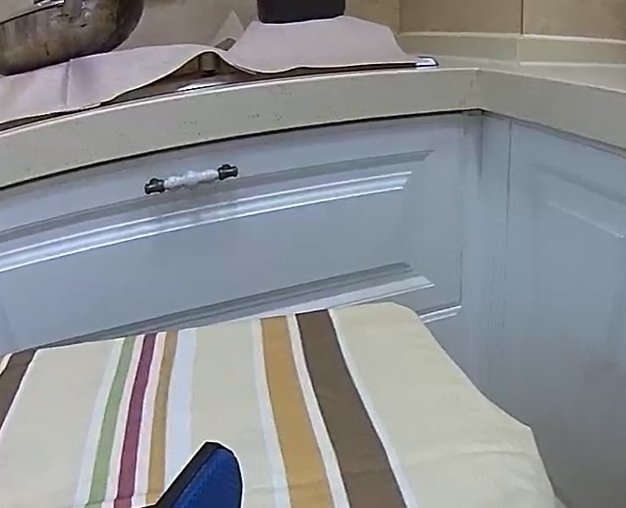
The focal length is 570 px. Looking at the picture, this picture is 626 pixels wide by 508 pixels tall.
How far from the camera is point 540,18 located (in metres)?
0.83

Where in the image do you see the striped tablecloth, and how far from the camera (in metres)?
(251, 433), 0.359 metres

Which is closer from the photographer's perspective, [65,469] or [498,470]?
[498,470]

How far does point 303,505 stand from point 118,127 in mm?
505

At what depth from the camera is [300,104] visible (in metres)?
0.70

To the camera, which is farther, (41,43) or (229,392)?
(41,43)

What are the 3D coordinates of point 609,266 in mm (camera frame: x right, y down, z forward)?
(333, 12, 585)

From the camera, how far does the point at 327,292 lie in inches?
32.20

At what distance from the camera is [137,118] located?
0.65 meters

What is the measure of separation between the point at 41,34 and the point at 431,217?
66.3 cm

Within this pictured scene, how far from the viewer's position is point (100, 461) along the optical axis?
1.138 feet

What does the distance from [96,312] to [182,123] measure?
0.27m

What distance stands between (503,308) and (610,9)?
572mm

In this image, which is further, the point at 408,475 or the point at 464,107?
the point at 464,107

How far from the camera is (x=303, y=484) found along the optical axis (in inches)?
12.20

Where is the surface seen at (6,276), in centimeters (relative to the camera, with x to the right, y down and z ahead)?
(-40.9, 2.2, 67.3)

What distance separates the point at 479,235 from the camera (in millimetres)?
841

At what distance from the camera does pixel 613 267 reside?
58.0 cm
